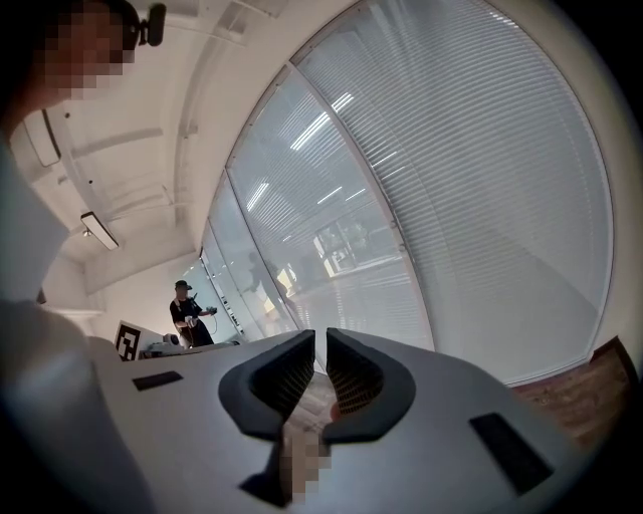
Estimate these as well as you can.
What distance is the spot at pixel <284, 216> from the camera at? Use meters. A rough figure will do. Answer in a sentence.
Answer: Along the camera's viewing axis, the spot at pixel <284, 216> is 1.0 m out.
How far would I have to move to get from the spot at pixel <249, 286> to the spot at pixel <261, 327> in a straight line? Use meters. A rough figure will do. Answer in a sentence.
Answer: The spot at pixel <249, 286> and the spot at pixel <261, 327> are 0.8 m apart.
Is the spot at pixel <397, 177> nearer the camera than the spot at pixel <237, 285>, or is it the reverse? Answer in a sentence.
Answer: Looking at the spot at pixel <397, 177> and the spot at pixel <237, 285>, the camera sits closer to the spot at pixel <397, 177>.
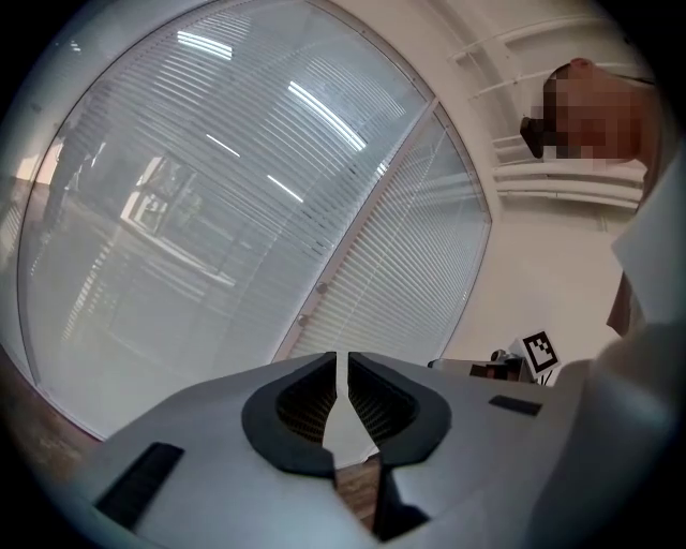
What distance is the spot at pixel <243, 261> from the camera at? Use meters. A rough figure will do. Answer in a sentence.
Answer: Along the camera's viewing axis, the spot at pixel <243, 261> is 0.4 m out.
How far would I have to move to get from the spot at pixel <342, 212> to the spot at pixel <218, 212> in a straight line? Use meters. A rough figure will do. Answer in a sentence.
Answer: The spot at pixel <342, 212> and the spot at pixel <218, 212> are 0.3 m apart.
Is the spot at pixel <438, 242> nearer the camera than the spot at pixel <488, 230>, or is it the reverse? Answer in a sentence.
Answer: Looking at the spot at pixel <438, 242> and the spot at pixel <488, 230>, the camera sits closer to the spot at pixel <438, 242>.
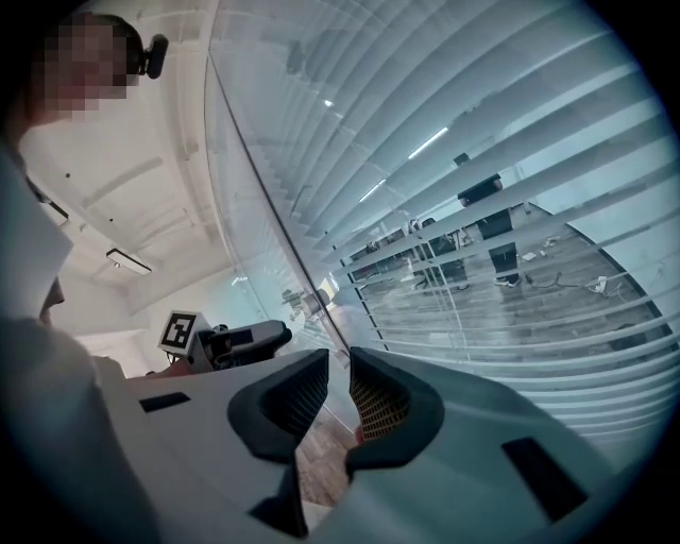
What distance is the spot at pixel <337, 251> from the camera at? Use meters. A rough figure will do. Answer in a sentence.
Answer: Along the camera's viewing axis, the spot at pixel <337, 251> is 0.2 m out.
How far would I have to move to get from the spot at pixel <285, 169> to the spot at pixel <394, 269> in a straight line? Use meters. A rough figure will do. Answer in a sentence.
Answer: The spot at pixel <285, 169> and the spot at pixel <394, 269> are 0.2 m apart.
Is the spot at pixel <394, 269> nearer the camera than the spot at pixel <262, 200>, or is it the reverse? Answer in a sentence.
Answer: Looking at the spot at pixel <394, 269> and the spot at pixel <262, 200>, the camera sits closer to the spot at pixel <394, 269>.
